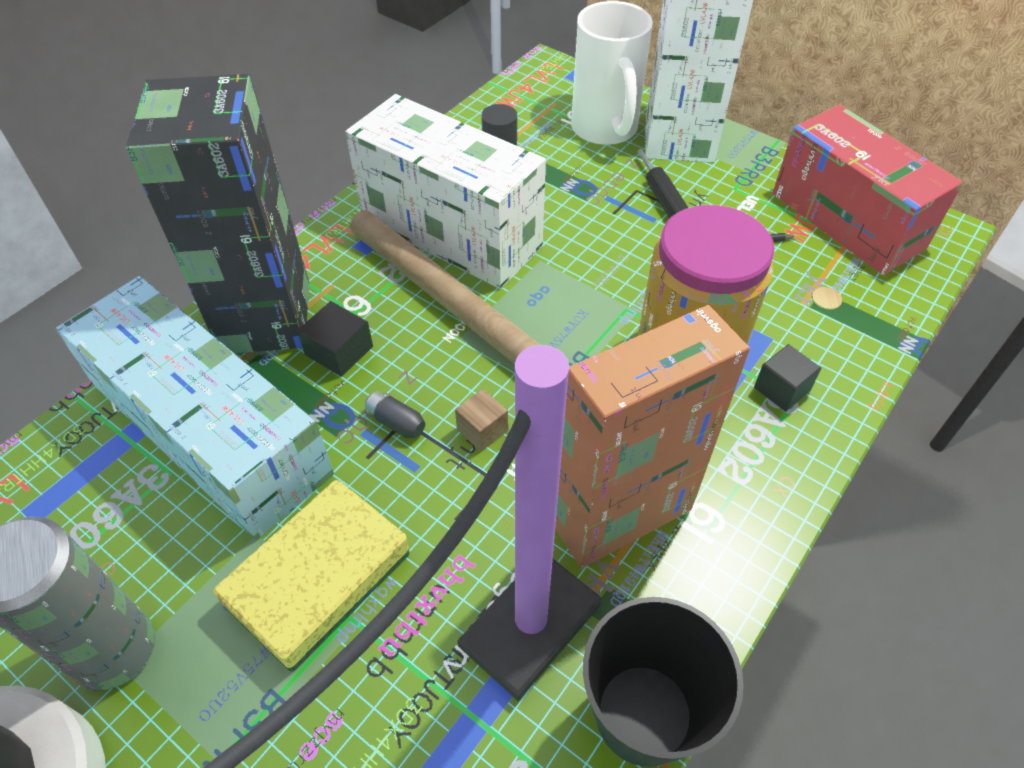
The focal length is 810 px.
**Compute the norm of the vector from the box near <200, 404> to the block near <335, 338>. [cm]**
12.2 centimeters.

**Compute the norm of the vector from the cup near <661, 681> to point <529, 643>. [cm]**
8.5 centimeters.

**Compute the norm of the vector from point <530, 728> to point <711, 737>. [cm]**
12.0 centimeters.

**Compute the norm of the vector from point <985, 739> to point <228, 369>. [cm]**
133.7 centimeters.

**Compute the norm of the vector from point <190, 532> to point <955, 258>. [cm]**
68.2 centimeters.

**For this image, determine the depth of the box near <200, 404>. [cm]**
55.1 centimeters.

